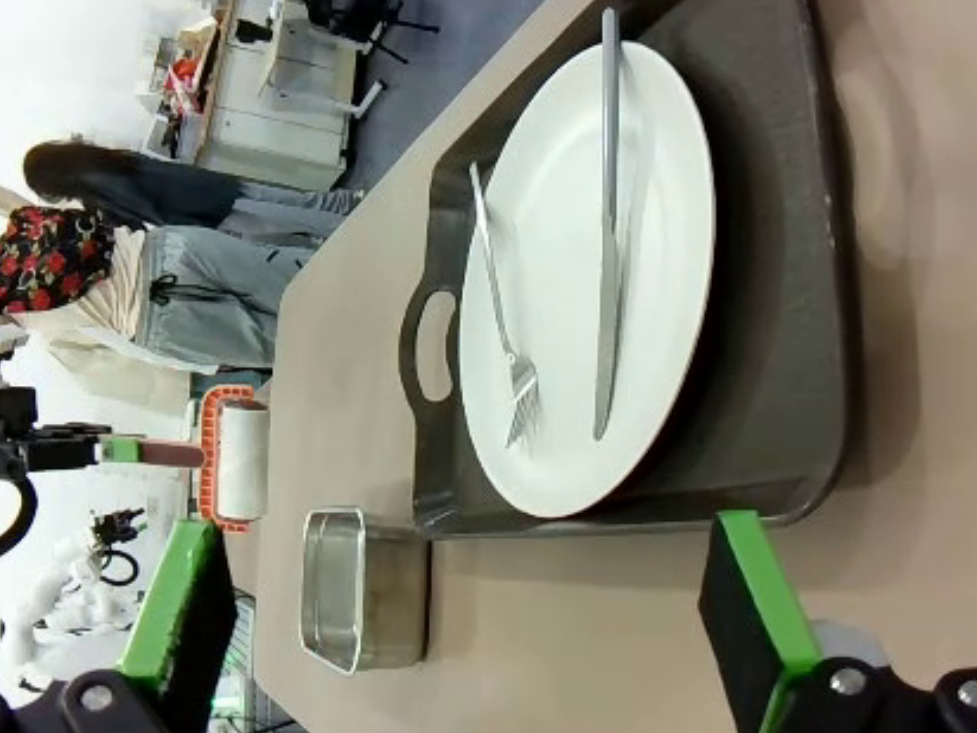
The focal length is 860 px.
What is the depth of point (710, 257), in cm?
34.9
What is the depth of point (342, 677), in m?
0.772
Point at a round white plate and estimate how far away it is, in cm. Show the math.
Location: (556, 349)
Opposite edges: (566, 515), (611, 14)
Size in pixels = sqrt((611 - 566)**2 + (515 - 14)**2) = 503 px
True size ~ 26.0 cm
Depth = focal length * true size / size in pixels = 860 * 26.0 / 503 = 44.5 cm
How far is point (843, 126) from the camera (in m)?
0.319
